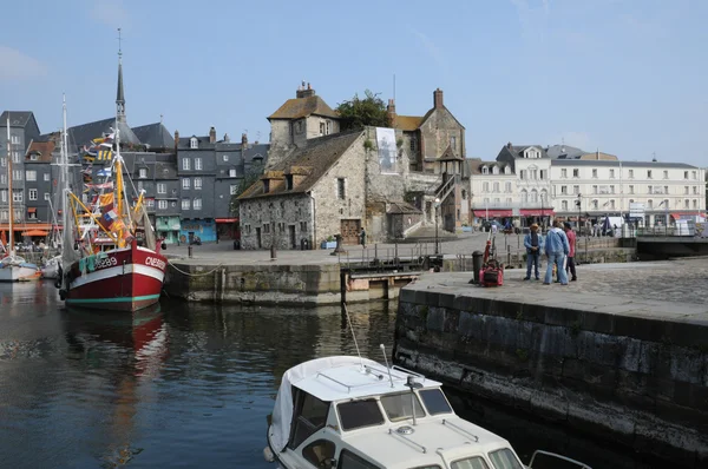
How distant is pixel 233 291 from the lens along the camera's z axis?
31797mm

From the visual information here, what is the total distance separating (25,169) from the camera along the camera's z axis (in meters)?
78.9

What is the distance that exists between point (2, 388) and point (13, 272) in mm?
39141

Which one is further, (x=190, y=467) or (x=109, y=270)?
(x=109, y=270)

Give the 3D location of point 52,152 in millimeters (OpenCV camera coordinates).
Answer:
(-38272, -10410, 77812)

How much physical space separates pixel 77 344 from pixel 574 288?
1734 cm

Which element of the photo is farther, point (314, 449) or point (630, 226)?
point (630, 226)

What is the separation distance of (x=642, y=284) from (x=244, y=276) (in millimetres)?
19913

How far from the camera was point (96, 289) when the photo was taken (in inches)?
1270

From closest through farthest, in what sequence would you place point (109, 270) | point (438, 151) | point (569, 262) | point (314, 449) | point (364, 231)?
point (314, 449)
point (569, 262)
point (109, 270)
point (364, 231)
point (438, 151)

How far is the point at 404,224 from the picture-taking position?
166 ft

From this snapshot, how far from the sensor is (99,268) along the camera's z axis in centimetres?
3186

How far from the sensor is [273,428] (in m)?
10.4

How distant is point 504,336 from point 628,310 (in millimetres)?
2817

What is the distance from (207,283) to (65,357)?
1252 centimetres

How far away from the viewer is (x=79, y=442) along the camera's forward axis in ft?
40.2

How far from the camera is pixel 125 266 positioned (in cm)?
3091

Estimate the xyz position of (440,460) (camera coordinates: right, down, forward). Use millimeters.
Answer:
(1018, 2652, 7195)

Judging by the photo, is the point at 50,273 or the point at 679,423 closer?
the point at 679,423

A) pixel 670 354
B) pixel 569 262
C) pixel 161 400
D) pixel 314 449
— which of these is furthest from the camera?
pixel 569 262

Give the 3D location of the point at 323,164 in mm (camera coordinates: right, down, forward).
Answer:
(-2436, -5684, 49625)

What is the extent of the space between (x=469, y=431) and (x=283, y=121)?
56.4 meters

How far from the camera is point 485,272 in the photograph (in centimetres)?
1778
